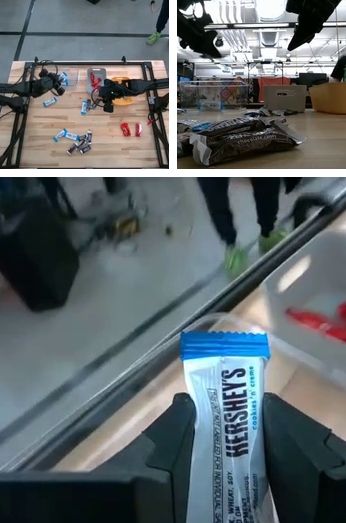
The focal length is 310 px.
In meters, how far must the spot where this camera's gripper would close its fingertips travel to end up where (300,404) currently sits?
0.220

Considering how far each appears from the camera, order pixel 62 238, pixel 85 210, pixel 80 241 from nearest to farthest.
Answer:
pixel 62 238, pixel 80 241, pixel 85 210

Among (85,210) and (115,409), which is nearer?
(115,409)

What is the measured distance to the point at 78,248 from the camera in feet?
9.532

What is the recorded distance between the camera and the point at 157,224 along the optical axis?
2.821 metres

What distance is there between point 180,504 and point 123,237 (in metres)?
3.000

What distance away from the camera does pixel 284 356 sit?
13.49 inches

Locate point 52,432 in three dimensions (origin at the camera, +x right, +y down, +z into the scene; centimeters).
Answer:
(-13.0, 8.9, 34.7)

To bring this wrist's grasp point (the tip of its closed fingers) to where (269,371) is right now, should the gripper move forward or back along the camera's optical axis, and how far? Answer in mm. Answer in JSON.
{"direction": "forward", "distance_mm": 226}

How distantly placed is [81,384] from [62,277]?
1.040 metres

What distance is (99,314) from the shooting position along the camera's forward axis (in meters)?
2.128

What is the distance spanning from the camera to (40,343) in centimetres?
210.5

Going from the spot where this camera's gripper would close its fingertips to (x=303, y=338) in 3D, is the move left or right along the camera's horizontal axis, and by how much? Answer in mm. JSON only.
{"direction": "right", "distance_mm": 111}

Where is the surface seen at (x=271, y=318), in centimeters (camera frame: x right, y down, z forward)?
(10.4, -3.4, 32.0)

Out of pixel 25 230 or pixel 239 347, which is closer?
pixel 239 347

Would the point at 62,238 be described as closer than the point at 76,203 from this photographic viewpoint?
Yes

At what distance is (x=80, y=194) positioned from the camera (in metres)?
3.754

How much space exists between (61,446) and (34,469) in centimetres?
3.3

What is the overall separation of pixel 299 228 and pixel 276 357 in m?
0.255

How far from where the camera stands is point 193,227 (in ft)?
8.472

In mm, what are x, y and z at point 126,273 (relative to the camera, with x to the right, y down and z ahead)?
(-347, -576, 2392)

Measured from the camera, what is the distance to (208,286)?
78.18 inches

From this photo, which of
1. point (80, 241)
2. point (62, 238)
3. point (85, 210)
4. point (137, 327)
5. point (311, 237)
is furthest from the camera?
point (85, 210)

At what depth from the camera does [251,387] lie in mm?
94

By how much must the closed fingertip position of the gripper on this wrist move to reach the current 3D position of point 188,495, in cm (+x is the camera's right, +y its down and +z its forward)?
(-1.5, 2.0, -2.4)

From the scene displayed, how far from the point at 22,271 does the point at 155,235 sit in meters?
1.113

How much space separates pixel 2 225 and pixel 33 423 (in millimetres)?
1318
